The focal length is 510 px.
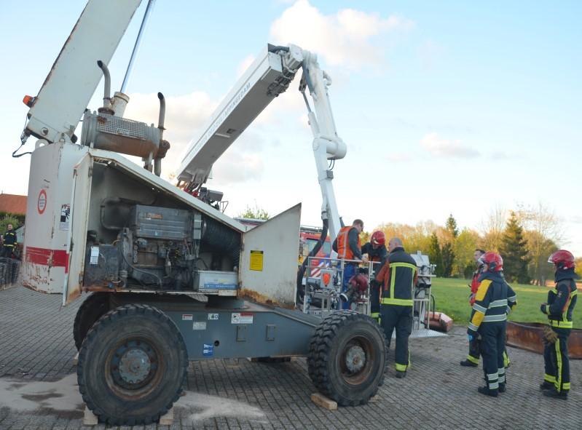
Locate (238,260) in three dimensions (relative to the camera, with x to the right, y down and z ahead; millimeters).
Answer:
(-590, 516, 5738)

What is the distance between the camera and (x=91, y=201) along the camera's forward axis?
5.34 metres

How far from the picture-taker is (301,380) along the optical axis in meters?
6.89

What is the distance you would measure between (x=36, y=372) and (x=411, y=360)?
19.1 feet

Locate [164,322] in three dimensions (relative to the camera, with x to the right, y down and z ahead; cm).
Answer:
(-123, 105, 495)

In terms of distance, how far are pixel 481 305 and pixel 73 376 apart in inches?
213

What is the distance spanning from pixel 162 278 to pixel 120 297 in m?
0.55

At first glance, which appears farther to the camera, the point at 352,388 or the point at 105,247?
the point at 352,388

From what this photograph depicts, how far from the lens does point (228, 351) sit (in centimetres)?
557

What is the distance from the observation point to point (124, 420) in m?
4.71

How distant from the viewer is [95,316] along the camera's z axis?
6.74m

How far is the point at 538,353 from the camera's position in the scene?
10227 mm

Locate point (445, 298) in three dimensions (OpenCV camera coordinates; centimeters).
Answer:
(685, 371, 2261)

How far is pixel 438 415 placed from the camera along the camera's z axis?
5.85 metres

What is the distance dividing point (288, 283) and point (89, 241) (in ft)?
7.02

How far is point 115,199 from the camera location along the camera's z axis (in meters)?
5.41

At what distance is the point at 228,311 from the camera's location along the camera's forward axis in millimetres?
5605

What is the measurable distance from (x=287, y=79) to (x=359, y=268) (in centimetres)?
373

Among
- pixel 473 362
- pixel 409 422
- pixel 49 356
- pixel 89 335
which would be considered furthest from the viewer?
pixel 473 362

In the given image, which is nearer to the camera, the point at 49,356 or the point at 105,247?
the point at 105,247

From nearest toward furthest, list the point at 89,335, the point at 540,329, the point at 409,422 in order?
the point at 89,335 < the point at 409,422 < the point at 540,329

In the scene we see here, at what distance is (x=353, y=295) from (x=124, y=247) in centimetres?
447

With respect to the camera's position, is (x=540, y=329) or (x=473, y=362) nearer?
(x=473, y=362)
